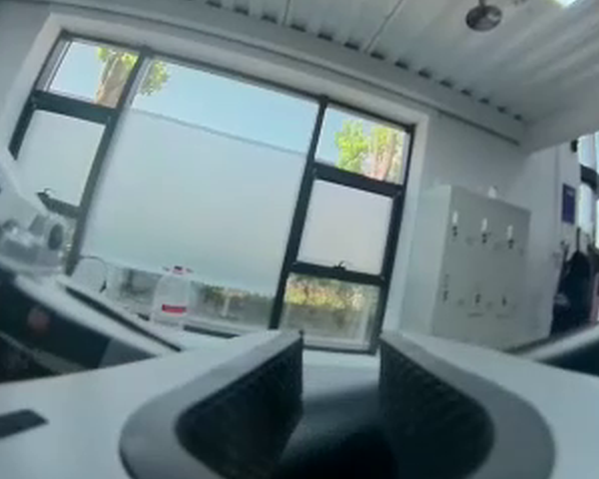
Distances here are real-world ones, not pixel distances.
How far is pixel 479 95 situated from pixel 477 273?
163.8cm

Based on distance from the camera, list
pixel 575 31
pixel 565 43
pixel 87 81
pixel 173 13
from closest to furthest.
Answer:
pixel 575 31, pixel 565 43, pixel 173 13, pixel 87 81

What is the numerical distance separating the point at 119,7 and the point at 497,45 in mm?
2967

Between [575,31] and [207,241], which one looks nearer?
[575,31]

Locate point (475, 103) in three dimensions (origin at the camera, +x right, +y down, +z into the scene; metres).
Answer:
(1.651, -1.246, 2.324)

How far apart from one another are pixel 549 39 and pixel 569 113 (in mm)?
963

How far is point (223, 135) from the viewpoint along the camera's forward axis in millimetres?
2390

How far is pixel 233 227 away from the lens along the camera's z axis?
7.981ft

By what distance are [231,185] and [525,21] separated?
2.473 m

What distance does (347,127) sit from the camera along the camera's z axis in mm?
2541

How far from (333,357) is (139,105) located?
263.8cm

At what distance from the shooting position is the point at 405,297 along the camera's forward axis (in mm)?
2290

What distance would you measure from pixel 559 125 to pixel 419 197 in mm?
1575

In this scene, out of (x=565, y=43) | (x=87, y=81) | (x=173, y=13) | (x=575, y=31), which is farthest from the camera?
(x=87, y=81)

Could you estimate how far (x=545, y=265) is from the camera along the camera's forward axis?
260.9 cm

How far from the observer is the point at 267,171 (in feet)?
8.057

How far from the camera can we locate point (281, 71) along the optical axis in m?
2.198

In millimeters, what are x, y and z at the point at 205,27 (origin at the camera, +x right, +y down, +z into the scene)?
(-784, -1599, 1948)

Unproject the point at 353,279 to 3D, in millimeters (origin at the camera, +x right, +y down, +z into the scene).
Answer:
(463, 355, 2604)

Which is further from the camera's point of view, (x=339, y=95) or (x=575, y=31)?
(x=339, y=95)

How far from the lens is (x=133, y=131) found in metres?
2.270

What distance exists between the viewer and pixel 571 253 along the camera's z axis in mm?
2087

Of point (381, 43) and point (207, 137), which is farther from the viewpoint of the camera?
point (207, 137)
